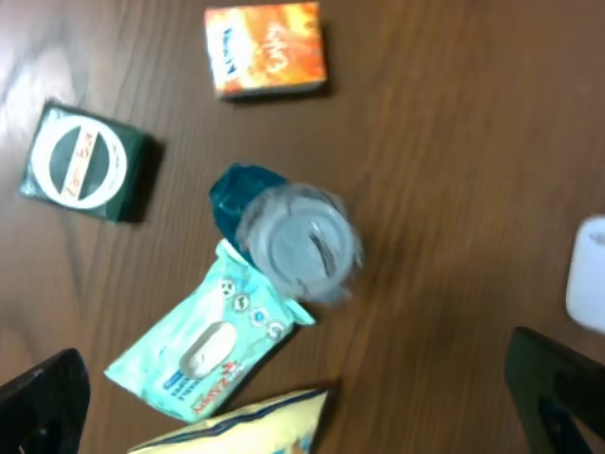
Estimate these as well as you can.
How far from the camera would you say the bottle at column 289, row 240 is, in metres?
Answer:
About 0.129 metres
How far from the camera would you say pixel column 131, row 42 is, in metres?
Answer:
About 0.270 metres
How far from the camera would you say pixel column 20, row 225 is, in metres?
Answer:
About 0.267 metres
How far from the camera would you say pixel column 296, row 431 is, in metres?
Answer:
About 0.272 metres
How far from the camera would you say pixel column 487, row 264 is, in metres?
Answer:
About 0.339 metres
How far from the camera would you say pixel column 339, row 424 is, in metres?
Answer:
About 0.328 metres
